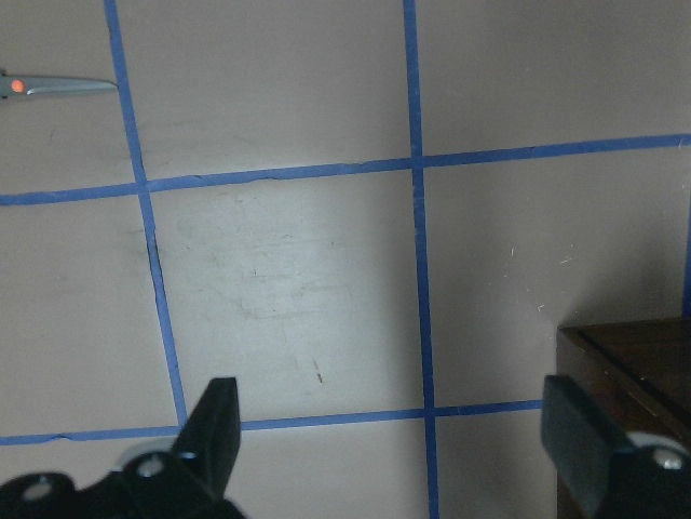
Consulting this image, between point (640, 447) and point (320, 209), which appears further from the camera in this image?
point (320, 209)

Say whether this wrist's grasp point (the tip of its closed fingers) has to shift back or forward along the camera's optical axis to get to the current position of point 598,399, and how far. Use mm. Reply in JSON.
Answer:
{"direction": "forward", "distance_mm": 226}

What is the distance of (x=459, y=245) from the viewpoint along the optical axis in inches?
17.53

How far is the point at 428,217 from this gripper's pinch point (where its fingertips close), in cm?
29.5

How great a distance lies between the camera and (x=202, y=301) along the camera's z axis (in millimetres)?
458

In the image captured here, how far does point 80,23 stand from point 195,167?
143 millimetres

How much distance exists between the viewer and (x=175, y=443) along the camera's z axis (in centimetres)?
10.8

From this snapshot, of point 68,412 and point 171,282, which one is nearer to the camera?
point 171,282

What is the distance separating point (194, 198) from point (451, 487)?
37.0cm

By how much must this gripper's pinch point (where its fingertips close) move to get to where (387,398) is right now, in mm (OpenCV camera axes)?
(20, 95, 320)

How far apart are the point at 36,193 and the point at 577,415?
1.529ft

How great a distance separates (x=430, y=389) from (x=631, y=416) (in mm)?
180

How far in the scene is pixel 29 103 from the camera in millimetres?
420

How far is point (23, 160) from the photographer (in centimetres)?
43.1

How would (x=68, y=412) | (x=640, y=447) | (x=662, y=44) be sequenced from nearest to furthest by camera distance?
1. (x=640, y=447)
2. (x=662, y=44)
3. (x=68, y=412)

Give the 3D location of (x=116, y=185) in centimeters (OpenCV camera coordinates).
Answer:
(-20.5, -6.2, 43.5)

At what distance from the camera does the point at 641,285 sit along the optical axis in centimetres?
45.2

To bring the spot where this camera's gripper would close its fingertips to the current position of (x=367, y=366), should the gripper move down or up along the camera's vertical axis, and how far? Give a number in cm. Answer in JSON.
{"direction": "down", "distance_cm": 6.2}

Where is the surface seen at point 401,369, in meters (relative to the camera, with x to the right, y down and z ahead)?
(0.044, 0.104, 0.472)

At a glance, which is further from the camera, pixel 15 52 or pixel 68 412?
pixel 68 412

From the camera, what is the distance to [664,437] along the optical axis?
0.997 feet

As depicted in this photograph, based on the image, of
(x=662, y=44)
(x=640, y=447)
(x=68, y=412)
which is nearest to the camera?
(x=640, y=447)

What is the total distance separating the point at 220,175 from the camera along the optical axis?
0.432 meters

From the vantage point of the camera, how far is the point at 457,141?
0.425 m

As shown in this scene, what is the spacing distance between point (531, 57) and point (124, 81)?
334mm

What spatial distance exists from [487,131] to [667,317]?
23.8 centimetres

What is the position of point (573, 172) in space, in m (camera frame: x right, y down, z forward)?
(0.187, -0.073, 0.430)
